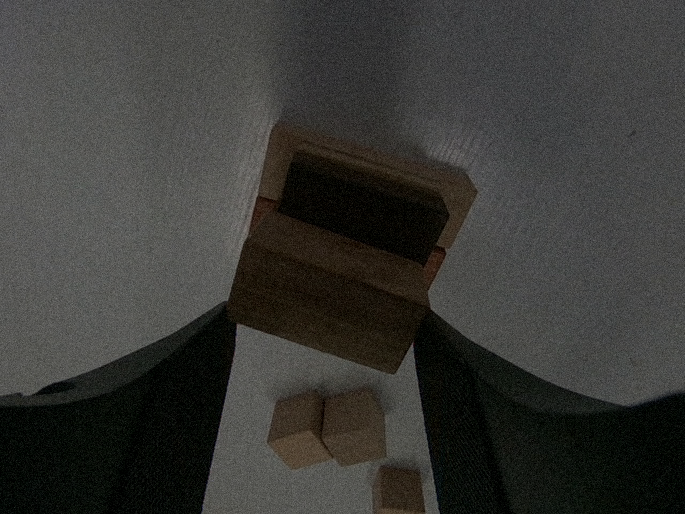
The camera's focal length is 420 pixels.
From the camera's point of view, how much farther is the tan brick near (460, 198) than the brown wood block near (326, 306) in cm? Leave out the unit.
4
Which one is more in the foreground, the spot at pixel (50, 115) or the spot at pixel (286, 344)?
spot at pixel (50, 115)
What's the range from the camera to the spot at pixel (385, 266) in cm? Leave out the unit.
14
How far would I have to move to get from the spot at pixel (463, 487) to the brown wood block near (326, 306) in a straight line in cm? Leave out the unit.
6
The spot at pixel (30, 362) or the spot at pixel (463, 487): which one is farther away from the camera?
spot at pixel (30, 362)
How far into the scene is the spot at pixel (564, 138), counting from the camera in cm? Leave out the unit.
17
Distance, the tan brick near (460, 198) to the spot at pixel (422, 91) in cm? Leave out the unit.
5
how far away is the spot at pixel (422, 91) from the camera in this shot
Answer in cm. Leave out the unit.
17
